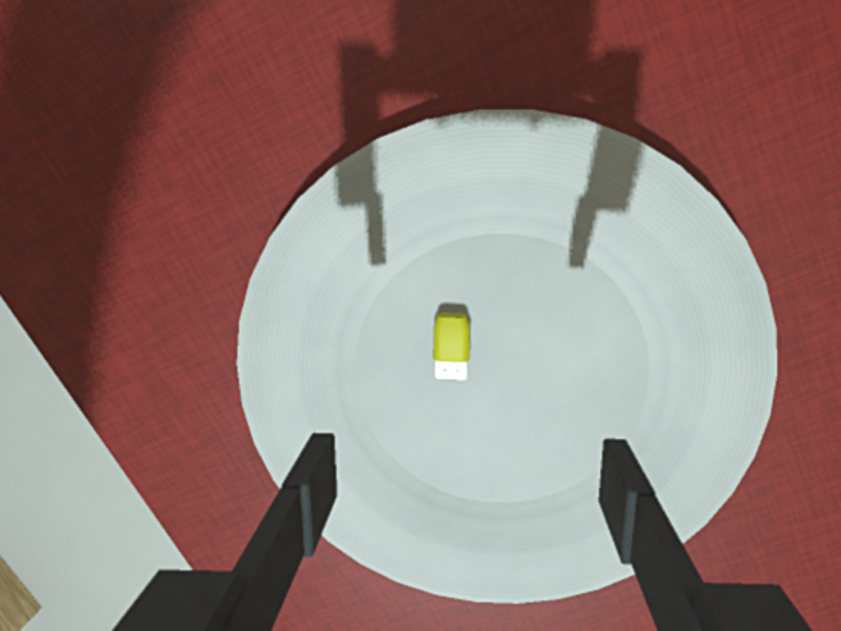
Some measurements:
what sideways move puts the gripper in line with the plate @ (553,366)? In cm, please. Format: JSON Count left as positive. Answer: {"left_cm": -4}
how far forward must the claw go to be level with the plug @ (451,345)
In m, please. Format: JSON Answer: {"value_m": 0.08}
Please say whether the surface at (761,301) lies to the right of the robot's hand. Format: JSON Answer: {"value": true}
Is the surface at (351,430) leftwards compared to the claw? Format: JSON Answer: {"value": true}
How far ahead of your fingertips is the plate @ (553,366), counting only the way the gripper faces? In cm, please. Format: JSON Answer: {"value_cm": 9}
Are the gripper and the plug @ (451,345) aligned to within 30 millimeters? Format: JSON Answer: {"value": true}
